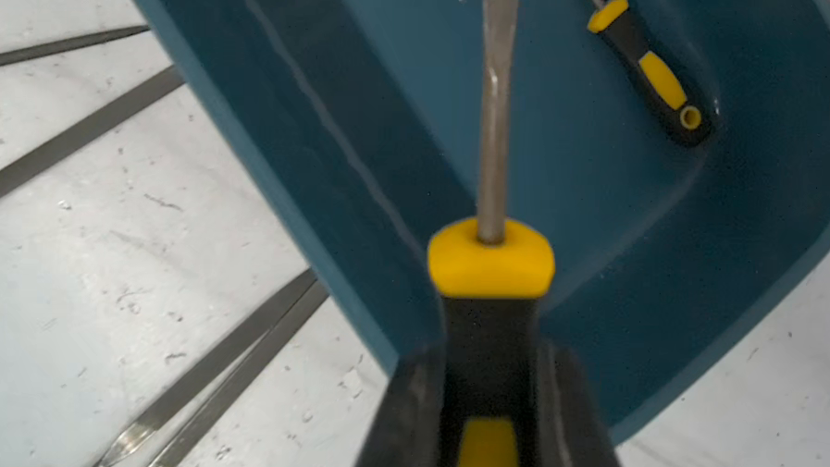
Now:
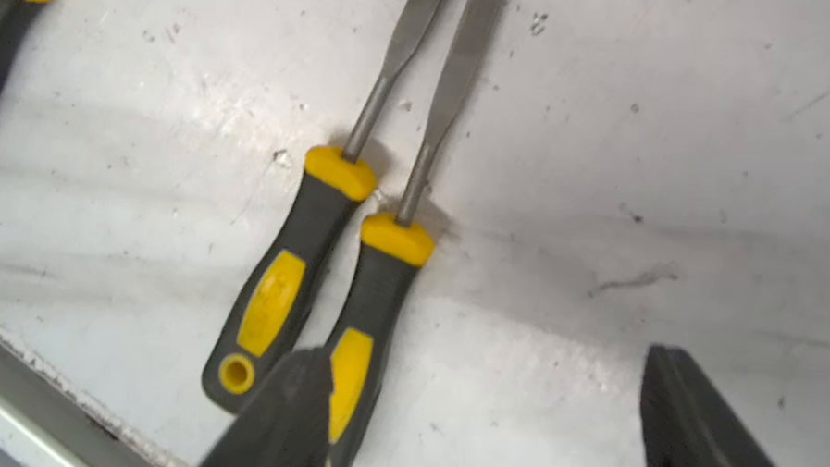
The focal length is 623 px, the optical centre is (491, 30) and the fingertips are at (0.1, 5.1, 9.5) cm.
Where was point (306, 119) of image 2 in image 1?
[31, 463]
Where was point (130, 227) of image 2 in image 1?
out of view
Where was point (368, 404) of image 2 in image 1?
out of view
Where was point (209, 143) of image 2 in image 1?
out of view
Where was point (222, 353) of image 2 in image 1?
out of view
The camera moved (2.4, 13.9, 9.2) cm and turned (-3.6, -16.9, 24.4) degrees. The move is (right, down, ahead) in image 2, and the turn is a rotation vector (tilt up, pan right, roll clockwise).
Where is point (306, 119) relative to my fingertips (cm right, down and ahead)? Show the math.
Match in image 1: (31, 463)
Lens distortion: small, but non-square pixels can throw off triangulation
Depth ~ 15.3 cm
Right of the camera ~ -4.5 cm
Down from the camera ~ 2.0 cm
Offset = (right, down, depth) - fingertips = (-4.5, 2.0, 15.3) - (0.1, 5.1, 9.5) = (-4.6, -3.1, 5.8) cm
If I closed now, would that point be between the fingertips? no
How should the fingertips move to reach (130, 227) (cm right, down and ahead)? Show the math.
Match in image 1: out of view, so can't triangulate
Depth ~ 15.8 cm
Right of the camera ~ -9.1 cm
Down from the camera ~ 4.7 cm
Offset = (right, down, depth) - fingertips = (-9.1, 4.7, 15.8) - (0.1, 5.1, 9.5) = (-9.2, -0.4, 6.3) cm
If I closed now, would that point be between the fingertips? no
